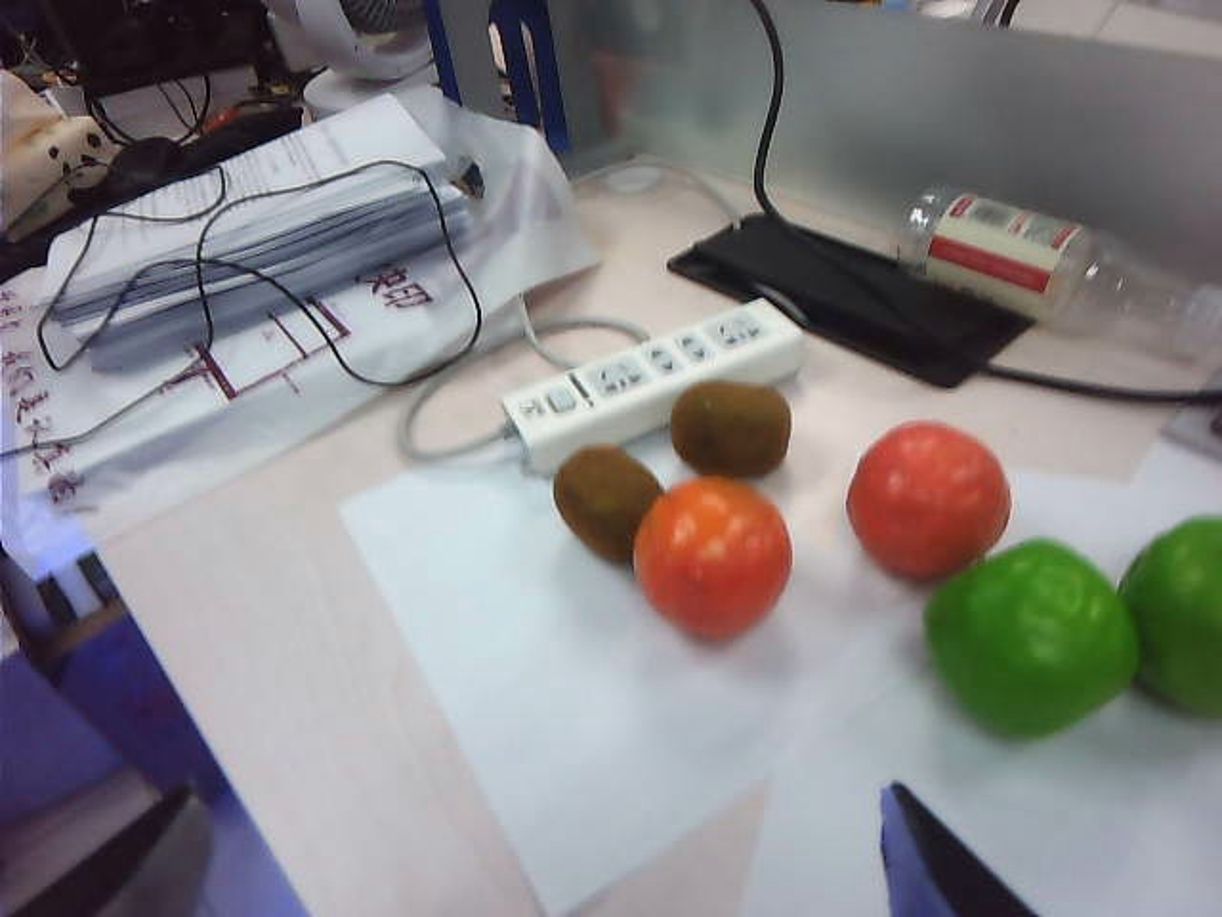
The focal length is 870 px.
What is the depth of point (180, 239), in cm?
68.1
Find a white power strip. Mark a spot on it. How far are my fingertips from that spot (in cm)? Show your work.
Where the fingertips would meet: at (541, 793), depth ≈ 9.6 cm
White power strip: at (613, 400), depth ≈ 53.9 cm
Ahead = object depth - fingertip depth = 53.9 - 9.6 = 44.3 cm
Right of the fingertips ≈ 0.4 cm
Down from the fingertips ≈ -7.2 cm
Total distance = √(ahead² + right² + down²) = √(44.3² + 0.4² + (-7.2)²) = 44.9 cm
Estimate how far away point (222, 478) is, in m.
0.59
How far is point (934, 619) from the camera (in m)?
0.37
